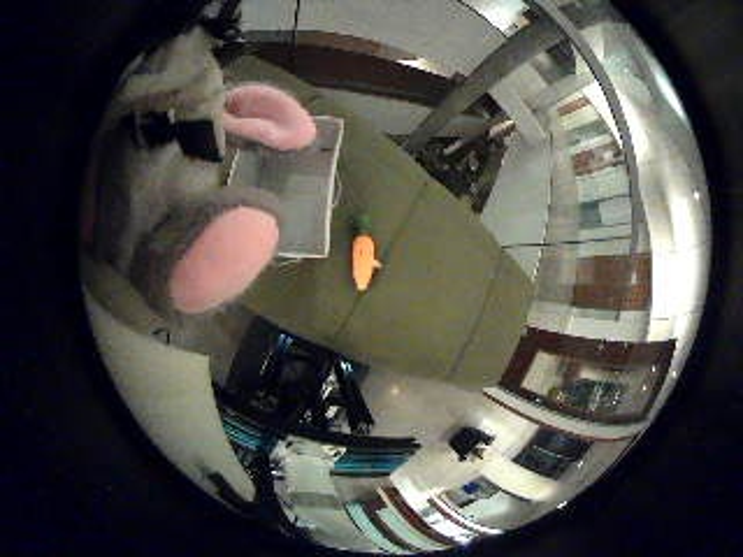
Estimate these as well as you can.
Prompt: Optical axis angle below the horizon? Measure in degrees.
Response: 72 degrees.

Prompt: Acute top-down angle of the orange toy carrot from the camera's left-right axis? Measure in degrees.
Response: 87 degrees.

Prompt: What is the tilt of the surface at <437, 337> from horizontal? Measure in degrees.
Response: 0 degrees.

